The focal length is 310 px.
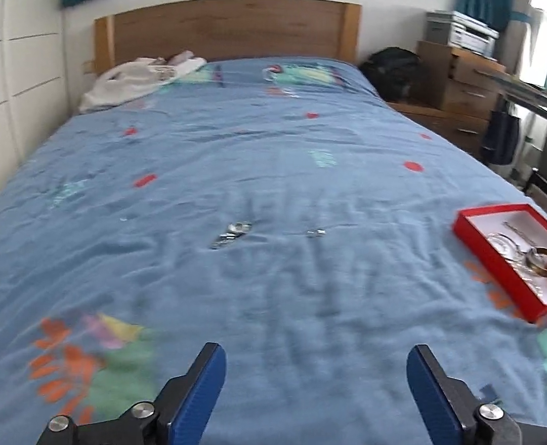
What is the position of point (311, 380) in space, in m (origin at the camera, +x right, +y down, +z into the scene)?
(0.031, 0.136, 0.243)

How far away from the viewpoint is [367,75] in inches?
63.27

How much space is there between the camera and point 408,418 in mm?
204

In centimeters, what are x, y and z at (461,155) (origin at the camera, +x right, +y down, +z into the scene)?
(50.8, -20.2, 73.4)

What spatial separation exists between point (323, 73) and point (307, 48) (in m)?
0.417

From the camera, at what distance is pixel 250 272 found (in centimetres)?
34.8

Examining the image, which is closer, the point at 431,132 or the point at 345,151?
the point at 345,151

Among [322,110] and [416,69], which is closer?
[322,110]

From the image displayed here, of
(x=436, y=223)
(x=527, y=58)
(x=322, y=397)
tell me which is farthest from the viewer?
(x=527, y=58)

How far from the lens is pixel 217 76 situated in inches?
50.92

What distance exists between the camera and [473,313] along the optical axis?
283 mm

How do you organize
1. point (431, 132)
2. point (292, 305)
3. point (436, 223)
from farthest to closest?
point (431, 132) → point (436, 223) → point (292, 305)

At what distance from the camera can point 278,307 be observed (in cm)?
31.0

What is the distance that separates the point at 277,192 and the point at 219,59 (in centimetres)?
142.1

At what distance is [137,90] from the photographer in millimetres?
1188

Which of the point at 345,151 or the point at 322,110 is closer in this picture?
the point at 345,151

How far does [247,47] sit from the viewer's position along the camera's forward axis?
1.558 metres

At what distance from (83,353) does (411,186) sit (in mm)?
564

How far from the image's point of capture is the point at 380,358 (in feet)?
0.835

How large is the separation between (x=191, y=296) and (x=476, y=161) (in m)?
0.795

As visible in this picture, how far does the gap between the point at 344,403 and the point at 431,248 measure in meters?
0.250

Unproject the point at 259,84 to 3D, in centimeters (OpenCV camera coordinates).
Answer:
(-7.3, -59.6, 125.7)

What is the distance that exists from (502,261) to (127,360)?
452 millimetres
